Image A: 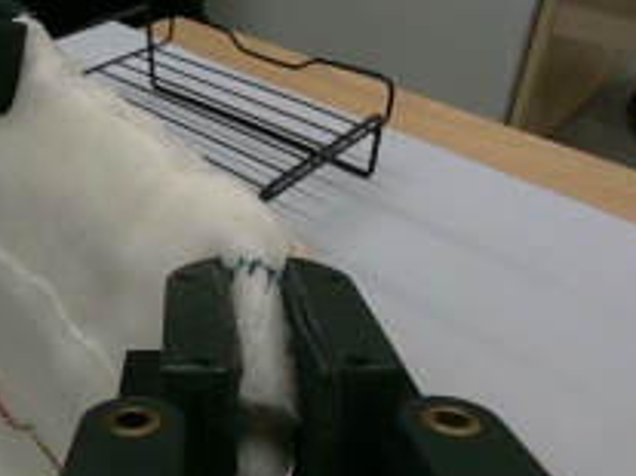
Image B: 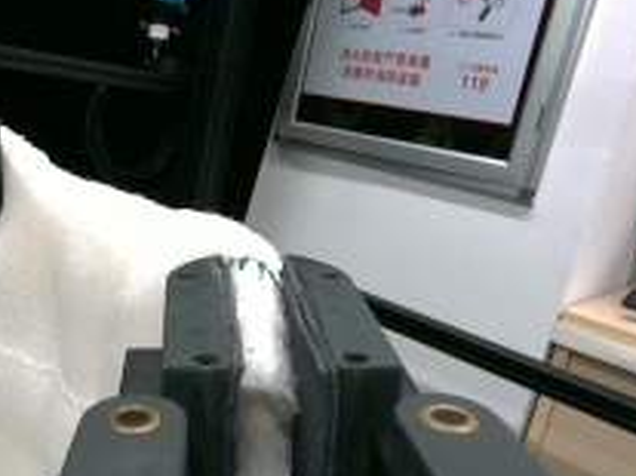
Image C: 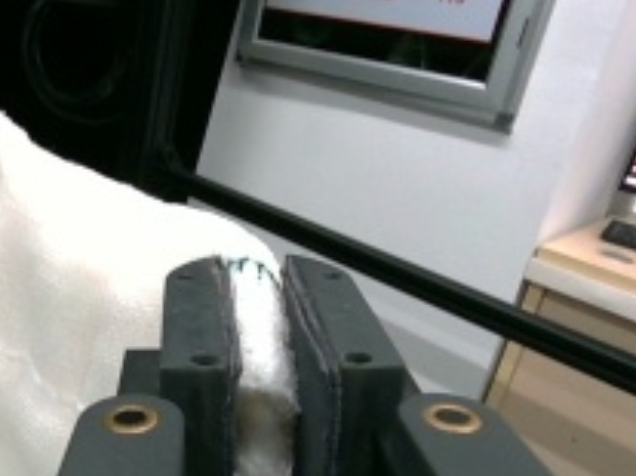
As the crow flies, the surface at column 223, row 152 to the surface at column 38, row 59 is 49.8 cm.
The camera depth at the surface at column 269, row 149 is 152.0 cm.
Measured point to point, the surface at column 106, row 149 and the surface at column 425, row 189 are 68.0 cm apart.
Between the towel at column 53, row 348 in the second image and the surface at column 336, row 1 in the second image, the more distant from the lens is the surface at column 336, row 1 in the second image.
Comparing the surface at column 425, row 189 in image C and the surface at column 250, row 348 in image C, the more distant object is the surface at column 425, row 189 in image C.
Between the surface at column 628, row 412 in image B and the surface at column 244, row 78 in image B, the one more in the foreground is the surface at column 628, row 412 in image B.
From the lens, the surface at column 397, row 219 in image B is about 150.6 cm away.
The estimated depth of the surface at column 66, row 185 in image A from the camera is 14.1 cm.
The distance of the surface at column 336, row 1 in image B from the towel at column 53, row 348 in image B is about 152.6 cm.
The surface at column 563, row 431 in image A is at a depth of 28.7 cm.
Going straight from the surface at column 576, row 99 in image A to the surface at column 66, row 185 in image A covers 187.2 cm.
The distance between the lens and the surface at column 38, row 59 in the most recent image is 122.3 cm.
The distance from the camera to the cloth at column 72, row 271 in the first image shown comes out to 13.5 cm.
